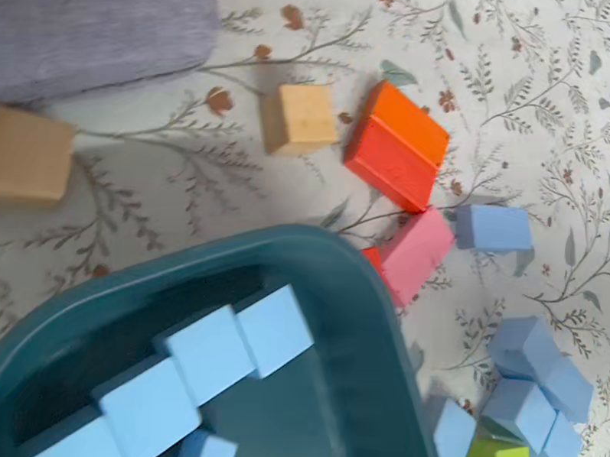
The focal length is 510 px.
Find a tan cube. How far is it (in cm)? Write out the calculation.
Position in the image: (25, 149)
Edges: (13, 202), (34, 114)
Size in the image = √((34 − 13)² + (202 − 114)²) = 90 px
Real size ≈ 3.2 cm
Distance from the camera = focal length × real size / size in the image = 510 × 3.2 / 90 = 18.1 cm
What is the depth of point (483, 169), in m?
0.37
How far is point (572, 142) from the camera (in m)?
0.44
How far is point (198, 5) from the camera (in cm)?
23.6
